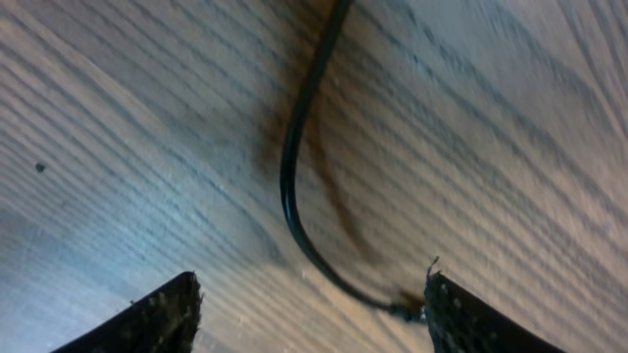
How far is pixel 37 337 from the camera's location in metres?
0.157

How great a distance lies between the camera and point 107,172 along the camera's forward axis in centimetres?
11.9

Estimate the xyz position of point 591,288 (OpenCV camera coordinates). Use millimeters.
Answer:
(135, 54, 154)

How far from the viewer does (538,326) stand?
0.539 feet

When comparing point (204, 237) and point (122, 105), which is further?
point (204, 237)

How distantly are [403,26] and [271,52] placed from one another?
1.69 inches

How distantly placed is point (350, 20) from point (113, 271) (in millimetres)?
141

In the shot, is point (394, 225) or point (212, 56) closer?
point (212, 56)

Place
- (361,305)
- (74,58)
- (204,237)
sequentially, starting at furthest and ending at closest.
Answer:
(361,305) > (204,237) > (74,58)

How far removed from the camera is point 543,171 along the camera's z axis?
0.125 metres

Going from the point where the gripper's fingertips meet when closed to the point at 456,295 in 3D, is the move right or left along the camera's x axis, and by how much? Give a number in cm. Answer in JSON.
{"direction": "right", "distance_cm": 3.6}

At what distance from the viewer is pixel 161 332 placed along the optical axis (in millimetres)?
75

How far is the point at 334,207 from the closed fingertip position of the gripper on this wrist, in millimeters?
41

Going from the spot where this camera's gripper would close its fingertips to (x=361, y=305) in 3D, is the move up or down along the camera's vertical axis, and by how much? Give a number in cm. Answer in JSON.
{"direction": "down", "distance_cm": 2.8}

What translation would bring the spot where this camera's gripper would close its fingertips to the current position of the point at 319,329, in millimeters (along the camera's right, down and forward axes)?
(3, 43, 65)

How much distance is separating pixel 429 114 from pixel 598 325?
0.511 ft

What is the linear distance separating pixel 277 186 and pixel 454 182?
0.230ft

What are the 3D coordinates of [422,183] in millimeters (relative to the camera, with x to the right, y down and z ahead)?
(42, 3, 125)

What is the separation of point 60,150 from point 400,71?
12.4 centimetres

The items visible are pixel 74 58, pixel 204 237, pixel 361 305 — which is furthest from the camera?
pixel 361 305

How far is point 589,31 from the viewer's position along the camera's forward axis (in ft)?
0.338

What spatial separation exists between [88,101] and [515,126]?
0.151 meters

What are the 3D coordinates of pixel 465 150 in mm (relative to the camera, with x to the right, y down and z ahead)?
(57, -10, 120)

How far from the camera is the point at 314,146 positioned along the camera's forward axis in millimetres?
117

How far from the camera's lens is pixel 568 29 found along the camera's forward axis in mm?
103

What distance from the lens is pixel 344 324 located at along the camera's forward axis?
0.520 feet

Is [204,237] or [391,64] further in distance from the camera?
[204,237]
